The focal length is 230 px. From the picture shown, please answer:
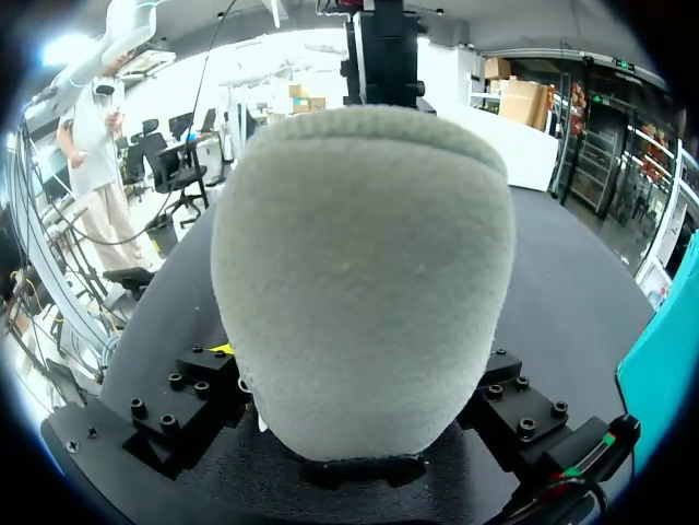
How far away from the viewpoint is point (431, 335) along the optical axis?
4.3 cm

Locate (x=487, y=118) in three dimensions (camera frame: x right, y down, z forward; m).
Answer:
(0.248, -0.253, 0.309)

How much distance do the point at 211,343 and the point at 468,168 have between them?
157 millimetres

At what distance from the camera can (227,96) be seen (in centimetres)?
142.0

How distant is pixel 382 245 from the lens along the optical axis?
0.038 meters

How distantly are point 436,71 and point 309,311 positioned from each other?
16.676 feet

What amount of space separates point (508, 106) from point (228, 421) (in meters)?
3.980

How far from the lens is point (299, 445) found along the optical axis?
59 mm

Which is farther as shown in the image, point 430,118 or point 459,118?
point 459,118

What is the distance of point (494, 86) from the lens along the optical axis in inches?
111.63

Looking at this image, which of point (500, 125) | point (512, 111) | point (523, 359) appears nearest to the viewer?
point (523, 359)

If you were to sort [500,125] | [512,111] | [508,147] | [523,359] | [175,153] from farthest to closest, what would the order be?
[512,111] → [175,153] → [508,147] → [500,125] → [523,359]

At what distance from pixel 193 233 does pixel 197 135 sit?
1882mm

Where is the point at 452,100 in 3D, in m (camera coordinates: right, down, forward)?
(2.072, -3.220, 3.577)

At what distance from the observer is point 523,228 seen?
25.2 cm

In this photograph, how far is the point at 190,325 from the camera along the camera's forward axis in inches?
5.15

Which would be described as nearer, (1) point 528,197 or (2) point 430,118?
(2) point 430,118

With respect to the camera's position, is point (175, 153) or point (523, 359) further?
point (175, 153)

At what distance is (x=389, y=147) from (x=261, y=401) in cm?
7.6

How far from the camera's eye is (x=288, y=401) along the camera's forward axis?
0.052 metres

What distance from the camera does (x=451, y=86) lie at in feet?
11.099

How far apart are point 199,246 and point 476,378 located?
0.254 m

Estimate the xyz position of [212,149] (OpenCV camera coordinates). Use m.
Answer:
(-1.491, -1.168, 1.962)
